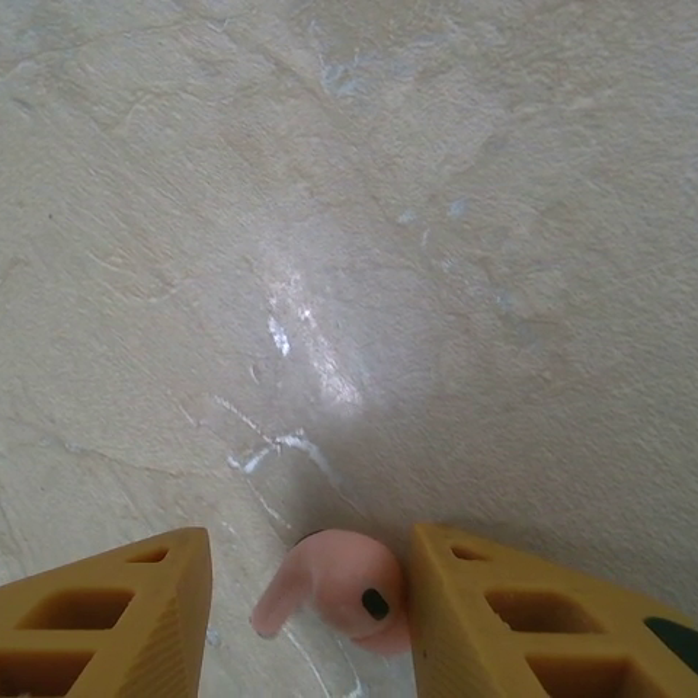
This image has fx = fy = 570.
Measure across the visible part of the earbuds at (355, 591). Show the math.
Physical span ~ 2.3 cm
Edge pixels: (272, 579), (403, 598)
Span in pixels = sqrt((403 - 272)**2 + (598 - 579)**2) = 132 px
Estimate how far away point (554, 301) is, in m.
0.082
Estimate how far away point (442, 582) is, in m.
0.074
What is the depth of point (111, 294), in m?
0.122
